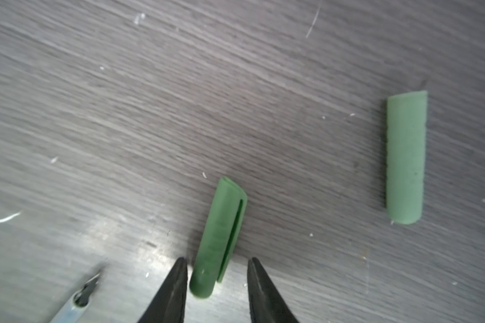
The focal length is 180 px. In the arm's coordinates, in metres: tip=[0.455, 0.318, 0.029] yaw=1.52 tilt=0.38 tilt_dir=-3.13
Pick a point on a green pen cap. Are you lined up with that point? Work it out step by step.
Green pen cap: at (219, 231)
Going straight down, the gripper lands at: (216, 266)
Error right in the picture ≈ 0.002 m
Error up in the picture ≈ 0.020 m
Picture right, in the arm's axes = (cos(yaw), sin(yaw)) = (cos(1.52), sin(1.52)) = (0.051, 0.999)
Picture up, in the arm's axes = (-sin(yaw), cos(yaw)) = (-0.999, 0.051)
Move = error right * picture right + error up * picture up = 0.002 * (0.051, 0.999) + 0.020 * (-0.999, 0.051) = (-0.020, 0.003) m
Goal = tip + move = (0.455, 0.318) + (-0.020, 0.003) = (0.435, 0.321) m
Length of the move = sqrt((-0.020)^2 + 0.003^2) = 0.02022 m
Lined up (within 0.02 m)? 0.02022 >= 0.02, so no
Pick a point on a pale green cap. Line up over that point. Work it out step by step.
Pale green cap: at (405, 158)
Going straight down, the gripper lands at: (216, 266)
Error right in the picture ≈ 0.088 m
Error up in the picture ≈ 0.053 m
Picture right, in the arm's axes = (cos(yaw), sin(yaw)) = (cos(1.52), sin(1.52)) = (0.051, 0.999)
Picture up, in the arm's axes = (-sin(yaw), cos(yaw)) = (-0.999, 0.051)
Move = error right * picture right + error up * picture up = 0.088 * (0.051, 0.999) + 0.053 * (-0.999, 0.051) = (-0.048, 0.091) m
Goal = tip + move = (0.455, 0.318) + (-0.048, 0.091) = (0.407, 0.409) m
Length of the move = sqrt((-0.048)^2 + 0.091^2) = 0.103 m
Lined up before moving (within 0.02 m)? 0.103 >= 0.02, so no
